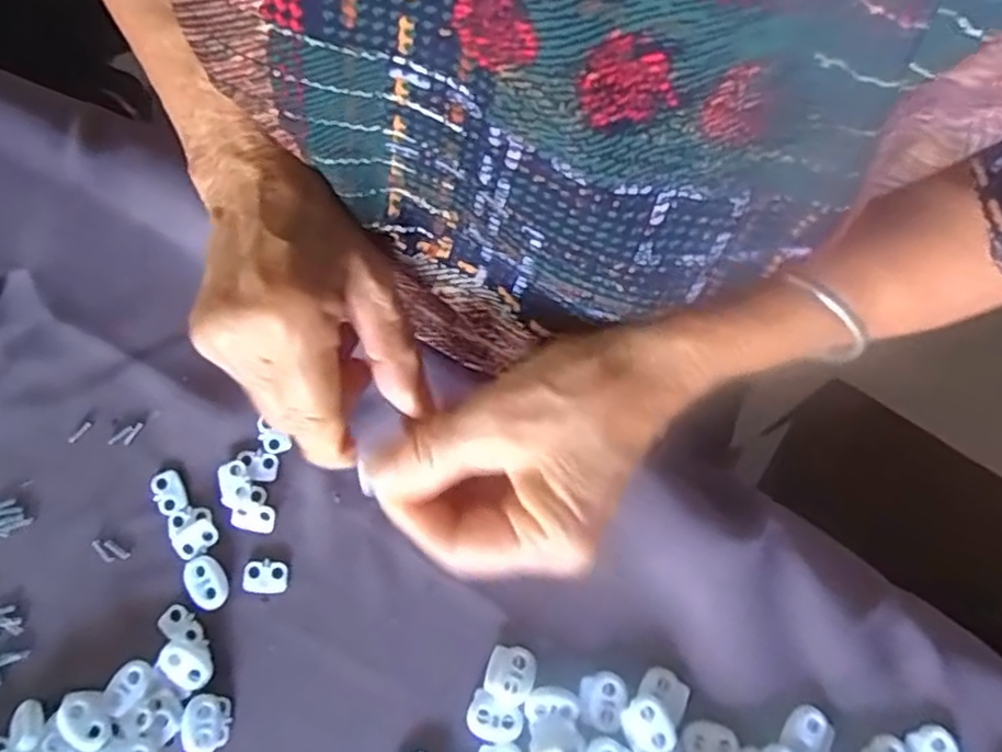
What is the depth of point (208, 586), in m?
0.312
